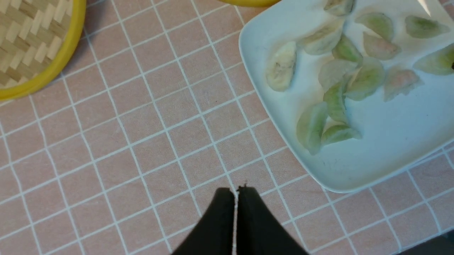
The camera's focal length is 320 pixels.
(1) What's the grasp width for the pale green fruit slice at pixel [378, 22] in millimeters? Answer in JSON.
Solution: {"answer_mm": 24}
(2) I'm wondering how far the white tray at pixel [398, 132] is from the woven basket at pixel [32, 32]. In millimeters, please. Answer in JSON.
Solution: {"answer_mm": 462}
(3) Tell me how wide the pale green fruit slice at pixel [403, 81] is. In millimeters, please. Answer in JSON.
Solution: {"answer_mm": 29}
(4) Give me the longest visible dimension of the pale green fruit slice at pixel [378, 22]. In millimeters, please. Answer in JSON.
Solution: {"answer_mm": 40}
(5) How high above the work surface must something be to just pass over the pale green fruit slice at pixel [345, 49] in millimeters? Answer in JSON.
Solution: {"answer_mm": 22}
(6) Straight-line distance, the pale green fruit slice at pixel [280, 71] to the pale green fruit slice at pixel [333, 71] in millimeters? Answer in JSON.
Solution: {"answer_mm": 61}
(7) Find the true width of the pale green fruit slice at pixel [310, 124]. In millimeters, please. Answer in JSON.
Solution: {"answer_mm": 30}
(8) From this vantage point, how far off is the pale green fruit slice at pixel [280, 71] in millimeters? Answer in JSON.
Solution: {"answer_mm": 369}
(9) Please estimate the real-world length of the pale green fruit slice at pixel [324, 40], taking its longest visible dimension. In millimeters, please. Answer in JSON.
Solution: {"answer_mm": 50}
